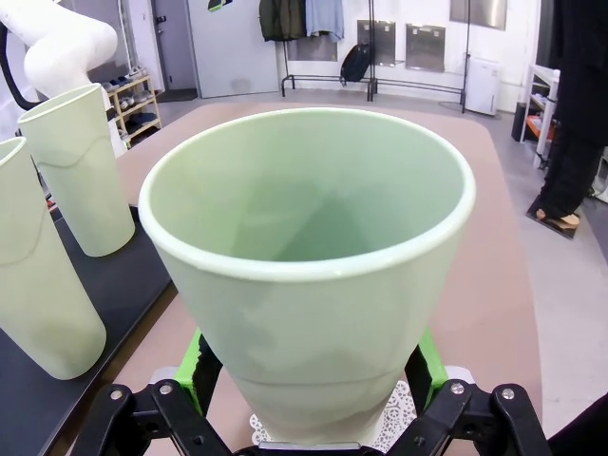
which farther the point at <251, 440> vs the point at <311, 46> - the point at <311, 46>
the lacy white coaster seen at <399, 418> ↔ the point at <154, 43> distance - 5.09 m
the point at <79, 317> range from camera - 0.20 m
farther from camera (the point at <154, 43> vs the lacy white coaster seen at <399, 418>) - the point at <154, 43>
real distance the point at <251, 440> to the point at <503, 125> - 3.60 m
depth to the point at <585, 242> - 1.53 m
